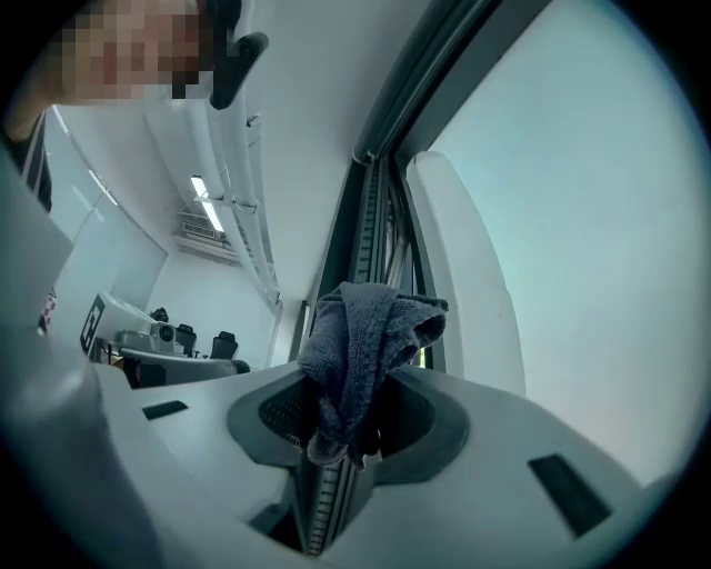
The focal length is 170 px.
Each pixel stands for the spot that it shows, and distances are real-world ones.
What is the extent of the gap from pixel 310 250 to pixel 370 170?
65.2 centimetres

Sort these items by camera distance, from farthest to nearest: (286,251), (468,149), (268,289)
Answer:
(268,289)
(286,251)
(468,149)

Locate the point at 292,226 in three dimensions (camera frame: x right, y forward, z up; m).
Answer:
(-0.268, 0.681, 0.233)

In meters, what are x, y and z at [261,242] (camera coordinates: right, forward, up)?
(-0.752, 1.239, 0.303)

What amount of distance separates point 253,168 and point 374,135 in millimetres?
774

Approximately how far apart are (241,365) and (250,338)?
3741mm

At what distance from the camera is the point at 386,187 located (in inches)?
9.36

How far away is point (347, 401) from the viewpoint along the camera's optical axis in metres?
0.074

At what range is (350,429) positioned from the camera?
0.073 metres

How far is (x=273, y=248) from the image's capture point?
871 mm

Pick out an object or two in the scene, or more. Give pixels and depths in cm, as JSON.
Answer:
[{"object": "cloth", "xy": [361, 357], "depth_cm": 7.5}]

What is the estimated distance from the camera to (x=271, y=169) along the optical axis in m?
0.429

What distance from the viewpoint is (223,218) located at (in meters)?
0.965

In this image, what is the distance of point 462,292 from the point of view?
0.184 m

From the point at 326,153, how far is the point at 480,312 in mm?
480

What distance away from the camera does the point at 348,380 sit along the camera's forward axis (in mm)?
75

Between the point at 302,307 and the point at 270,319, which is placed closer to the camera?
the point at 302,307

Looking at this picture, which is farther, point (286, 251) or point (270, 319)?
point (270, 319)
